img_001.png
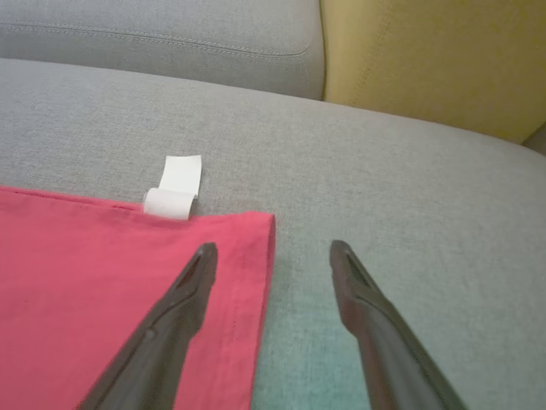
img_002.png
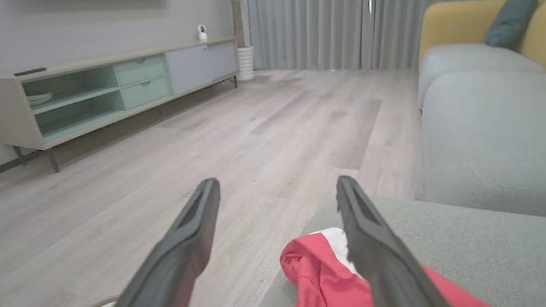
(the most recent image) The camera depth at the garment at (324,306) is 10.5 inches.
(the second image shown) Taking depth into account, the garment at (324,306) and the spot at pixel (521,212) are 19.4 inches apart.
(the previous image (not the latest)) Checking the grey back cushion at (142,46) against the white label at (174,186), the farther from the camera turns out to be the grey back cushion.
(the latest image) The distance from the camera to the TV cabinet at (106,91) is 73.1 inches.
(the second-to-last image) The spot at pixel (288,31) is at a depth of 17.5 inches.
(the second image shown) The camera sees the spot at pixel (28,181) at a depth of 60.2 inches.
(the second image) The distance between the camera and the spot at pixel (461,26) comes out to 92.7 inches.
